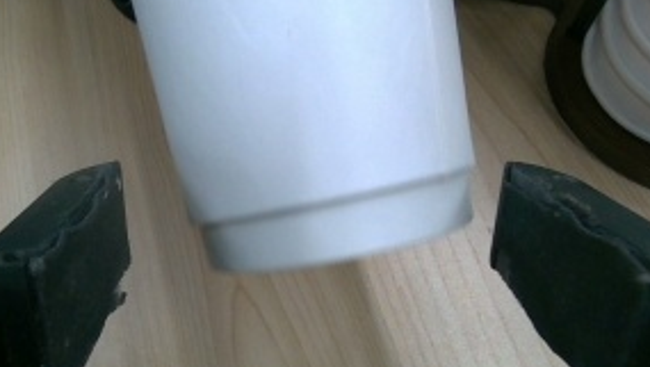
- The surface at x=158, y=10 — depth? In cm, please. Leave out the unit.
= 10.1
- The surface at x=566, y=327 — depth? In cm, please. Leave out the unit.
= 8.2
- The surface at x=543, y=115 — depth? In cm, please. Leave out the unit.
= 20.9
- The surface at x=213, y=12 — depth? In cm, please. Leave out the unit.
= 9.5
